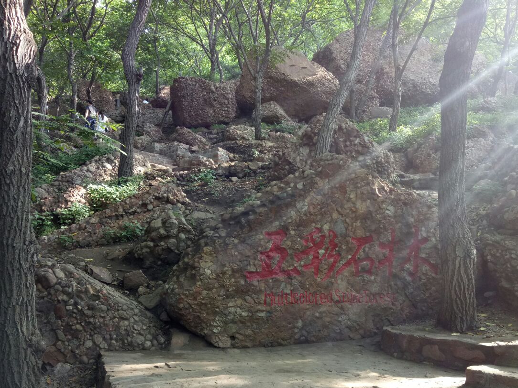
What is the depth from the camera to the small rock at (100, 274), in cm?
510.9
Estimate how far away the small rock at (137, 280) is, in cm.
514.5
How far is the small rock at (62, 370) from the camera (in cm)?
382.4
